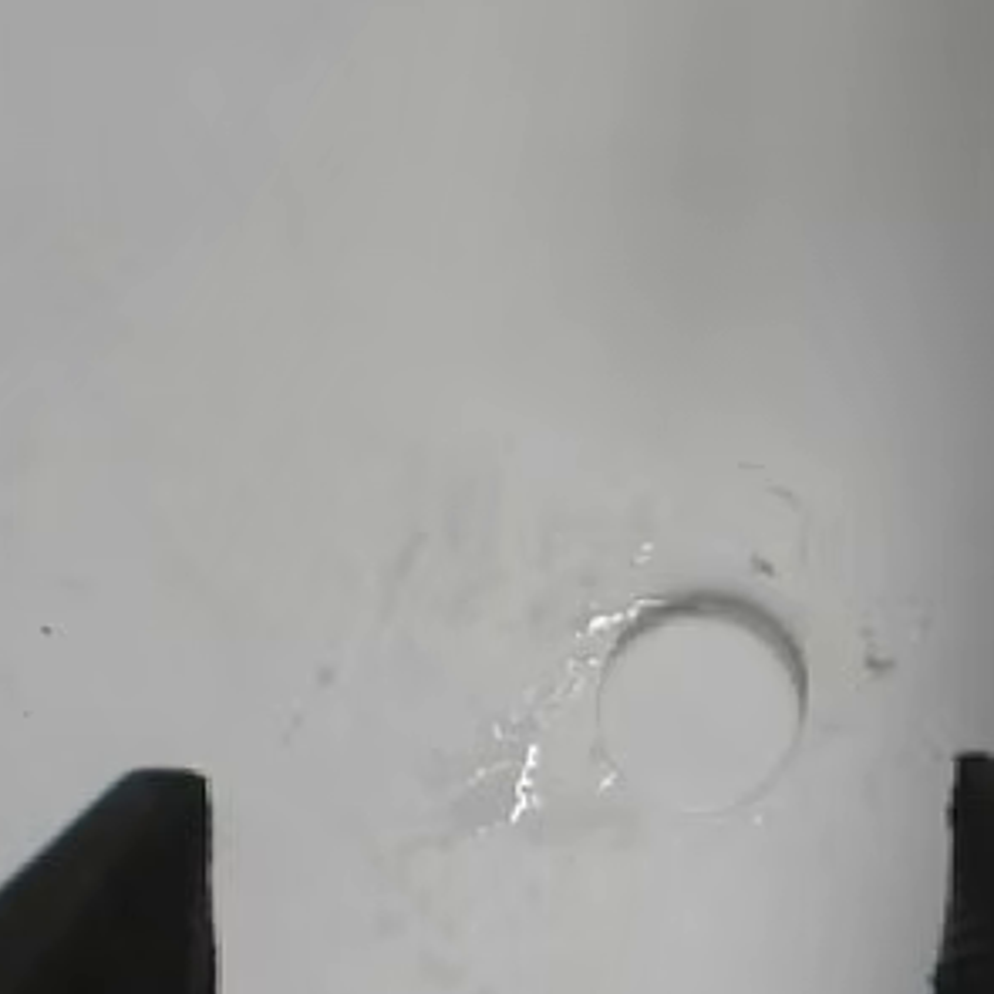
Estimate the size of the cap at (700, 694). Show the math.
True span ≈ 4.4 cm
Opposite edges: (700, 587), (700, 813)
Apparent span = 813 − 587 = 226 px
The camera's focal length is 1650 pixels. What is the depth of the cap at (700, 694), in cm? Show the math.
Distance from the camera = focal length × true span / apparent span = 1650 × 4.4 / 226 = 32.1 cm
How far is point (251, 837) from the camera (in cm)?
33.9
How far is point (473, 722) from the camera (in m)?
0.329
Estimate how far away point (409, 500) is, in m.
0.323
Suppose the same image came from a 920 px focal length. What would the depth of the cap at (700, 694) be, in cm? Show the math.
Distance from the camera = focal length × true span / apparent span = 920 × 4.4 / 226 = 17.9 cm
